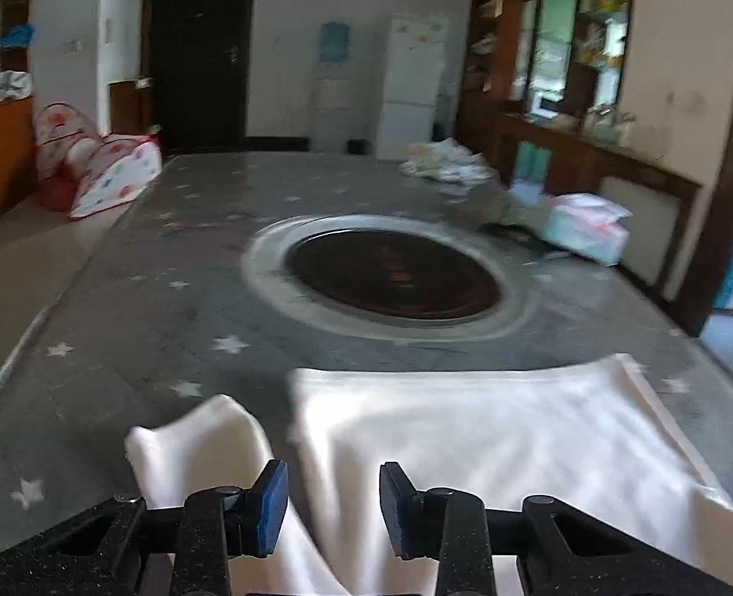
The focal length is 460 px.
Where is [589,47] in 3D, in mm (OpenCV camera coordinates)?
(1572, -1805, 2583)

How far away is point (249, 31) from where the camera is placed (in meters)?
3.721

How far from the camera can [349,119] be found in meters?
4.184

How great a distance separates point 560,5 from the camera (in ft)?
10.210

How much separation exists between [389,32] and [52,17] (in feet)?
9.151

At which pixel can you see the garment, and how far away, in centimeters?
(485, 452), 26.1 centimeters

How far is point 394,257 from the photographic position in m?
0.526

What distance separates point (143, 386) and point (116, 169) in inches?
106.64

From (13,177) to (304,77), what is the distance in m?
2.712

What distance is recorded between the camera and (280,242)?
0.527 m

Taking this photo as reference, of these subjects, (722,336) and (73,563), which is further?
(722,336)

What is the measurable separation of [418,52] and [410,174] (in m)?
3.396

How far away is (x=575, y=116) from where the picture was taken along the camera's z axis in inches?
108.18

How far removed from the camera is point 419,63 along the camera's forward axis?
12.179 feet

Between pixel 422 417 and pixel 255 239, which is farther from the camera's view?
pixel 255 239

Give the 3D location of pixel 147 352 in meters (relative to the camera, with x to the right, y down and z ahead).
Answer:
(-0.164, 0.038, 0.314)

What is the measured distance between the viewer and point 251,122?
414.7 centimetres
